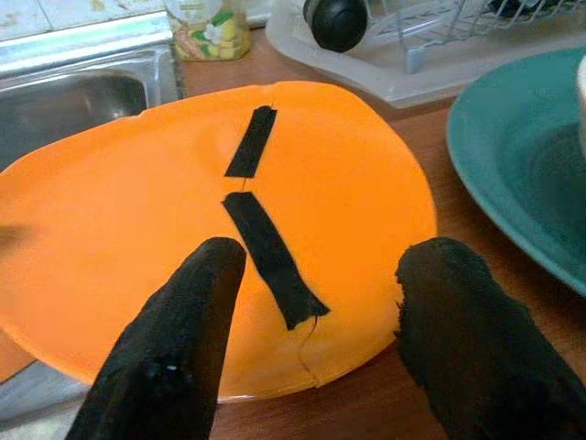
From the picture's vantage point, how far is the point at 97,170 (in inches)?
8.57

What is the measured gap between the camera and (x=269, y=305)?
148mm

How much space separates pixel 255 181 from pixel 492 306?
0.517ft

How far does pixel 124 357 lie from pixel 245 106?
23.2 centimetres

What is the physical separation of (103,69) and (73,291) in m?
0.34

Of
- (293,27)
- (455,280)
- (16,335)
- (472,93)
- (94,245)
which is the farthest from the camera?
(293,27)

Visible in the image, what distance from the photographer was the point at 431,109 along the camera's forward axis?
0.26m

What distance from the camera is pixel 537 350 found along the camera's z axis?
61 millimetres

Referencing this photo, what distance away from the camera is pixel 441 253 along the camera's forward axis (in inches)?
3.31

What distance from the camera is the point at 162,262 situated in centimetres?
16.9

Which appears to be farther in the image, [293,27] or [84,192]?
[293,27]

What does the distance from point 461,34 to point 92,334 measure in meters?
0.34

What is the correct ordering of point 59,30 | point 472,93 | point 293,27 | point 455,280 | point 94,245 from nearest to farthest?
point 455,280 < point 94,245 < point 472,93 < point 293,27 < point 59,30

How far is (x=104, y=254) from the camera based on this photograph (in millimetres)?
172

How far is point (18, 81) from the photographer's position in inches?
15.93

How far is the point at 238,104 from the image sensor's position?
27.0cm

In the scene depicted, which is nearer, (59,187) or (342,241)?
(342,241)

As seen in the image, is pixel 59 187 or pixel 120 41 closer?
pixel 59 187

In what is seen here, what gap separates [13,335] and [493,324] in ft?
0.51

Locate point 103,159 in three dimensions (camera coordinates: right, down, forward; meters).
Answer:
(-0.116, -0.036, 0.226)

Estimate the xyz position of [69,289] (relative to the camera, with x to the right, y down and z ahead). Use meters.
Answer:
(-0.094, 0.030, 0.155)

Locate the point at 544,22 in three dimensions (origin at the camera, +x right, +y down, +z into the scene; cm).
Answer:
(22.7, -17.6, 32.9)

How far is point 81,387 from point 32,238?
79 millimetres
